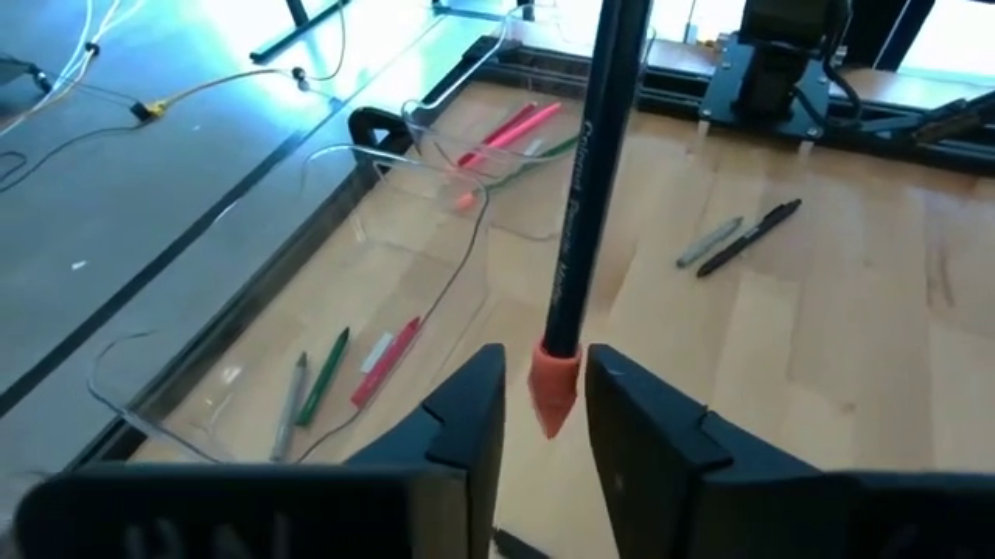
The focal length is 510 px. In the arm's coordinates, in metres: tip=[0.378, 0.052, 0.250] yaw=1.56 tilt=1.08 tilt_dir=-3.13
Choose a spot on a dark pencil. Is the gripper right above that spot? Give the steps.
Dark pencil: pixel (591, 173)
Going straight down, the gripper lands at: (548, 372)
Gap right in the picture ≈ 0.009 m
Gap up in the picture ≈ 0.018 m
Picture right, in the arm's axes = (cos(yaw), sin(yaw)) = (cos(1.56), sin(1.56)) = (0.011, 1.000)
Picture up, in the arm's axes = (-sin(yaw), cos(yaw)) = (-1.000, 0.011)
Move = gap right × picture right + gap up × picture up = 0.009 × (0.011, 1.000) + 0.018 × (-1.000, 0.011) = (-0.018, 0.009) m
New position = tip + move = (0.378, 0.052) + (-0.018, 0.009) = (0.360, 0.061) m
Length of the move = √((-0.018)² + 0.009²) = 0.02012 m
Lined up (within 0.02 m)? 0.02012 ≥ 0.02, so no
